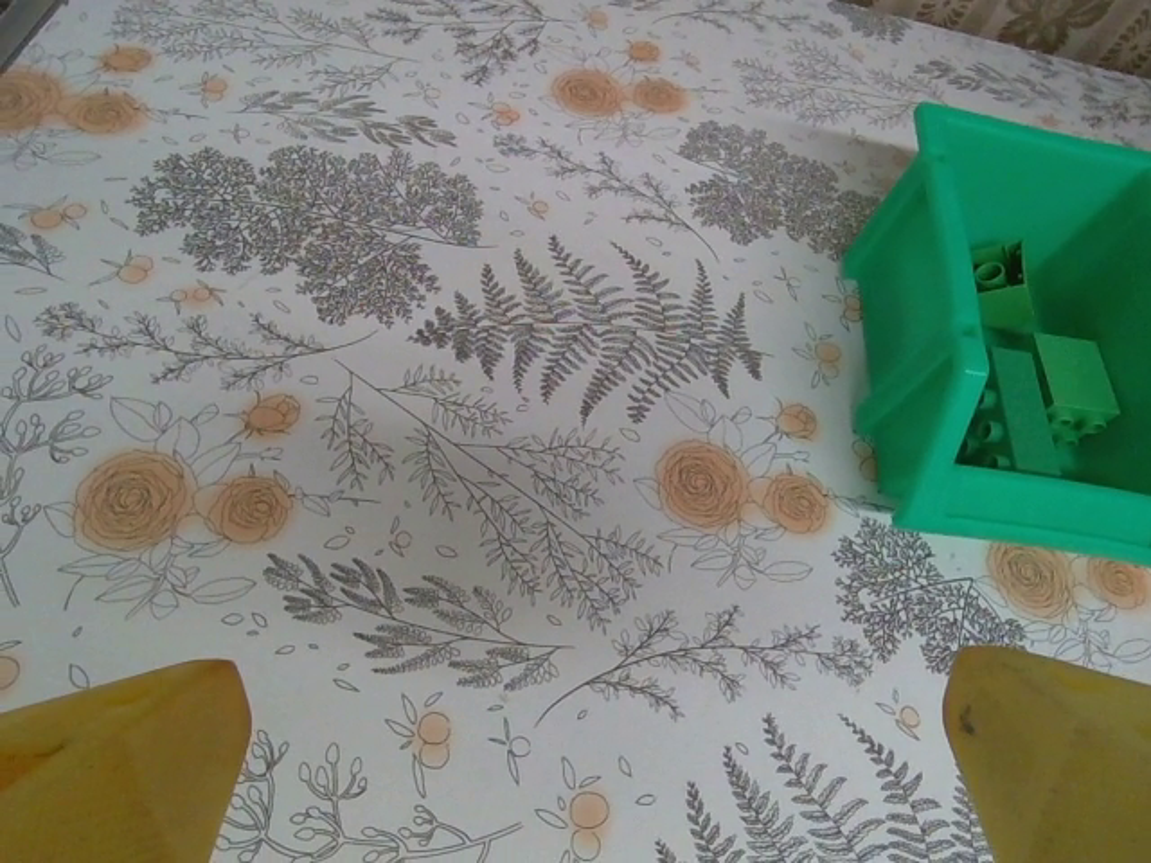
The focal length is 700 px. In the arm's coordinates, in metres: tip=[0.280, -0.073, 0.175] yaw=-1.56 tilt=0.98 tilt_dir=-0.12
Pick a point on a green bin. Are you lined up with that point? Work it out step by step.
Green bin: at (909, 342)
Where the gripper would land if lowered straight down: (503, 770)
Error right in the picture ≈ 0.162 m
Error up in the picture ≈ 0.161 m
Picture right, in the arm's axes = (cos(yaw), sin(yaw)) = (cos(-1.56), sin(-1.56)) = (0.011, -1.000)
Picture up, in the arm's axes = (-sin(yaw), cos(yaw)) = (1.000, 0.011)
Move = error right × picture right + error up × picture up = 0.162 × (0.011, -1.000) + 0.161 × (1.000, 0.011) = (0.163, -0.160) m
New position = tip + move = (0.280, -0.073) + (0.163, -0.160) = (0.443, -0.233) m
Distance to move = √(0.163² + (-0.160)²) = 0.228 m
Lined up (within 0.02 m)? 0.228 ≥ 0.02, so no
